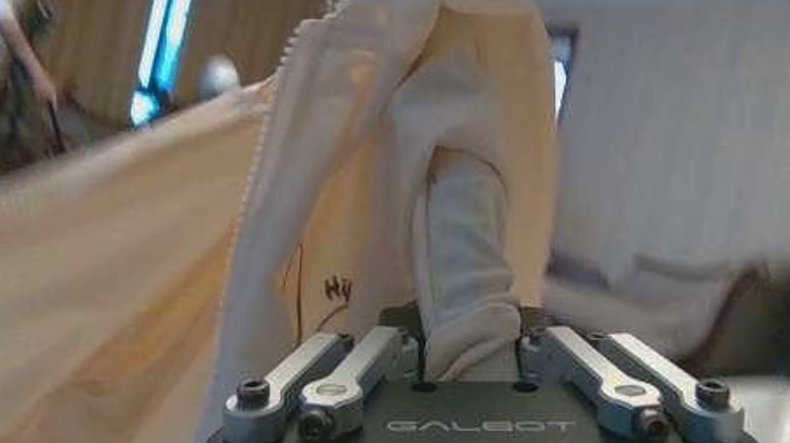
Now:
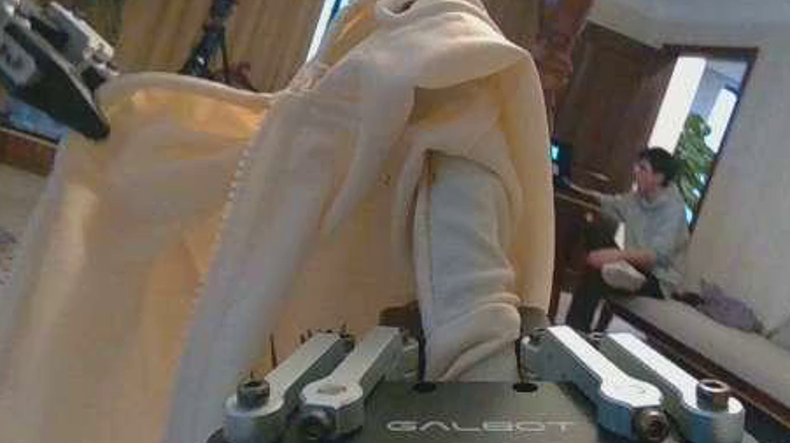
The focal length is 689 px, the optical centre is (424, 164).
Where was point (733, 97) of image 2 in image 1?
[563, 71]
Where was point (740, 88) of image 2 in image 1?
[568, 63]
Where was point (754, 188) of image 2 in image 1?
[588, 157]
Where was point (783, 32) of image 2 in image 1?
[599, 11]
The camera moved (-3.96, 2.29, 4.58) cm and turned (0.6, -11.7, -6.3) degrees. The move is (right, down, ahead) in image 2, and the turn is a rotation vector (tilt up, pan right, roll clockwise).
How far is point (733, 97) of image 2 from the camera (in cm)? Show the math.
In image 1: (563, 71)
Lens distortion: small
With the camera's turn undone = (563, 71) rotated by (-0.6, 11.7, 6.3) degrees = (727, 97)
Disparity in x = 727 - 733 = -6 px, too small to triangulate
Depth ≈ 470.8 cm
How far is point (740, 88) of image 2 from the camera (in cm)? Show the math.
In image 1: (568, 63)
Lens distortion: small
With the camera's turn undone = (568, 63) rotated by (-0.6, 11.7, 6.3) degrees = (734, 89)
Disparity in x = 734 - 740 = -6 px, too small to triangulate
Depth ≈ 460.4 cm
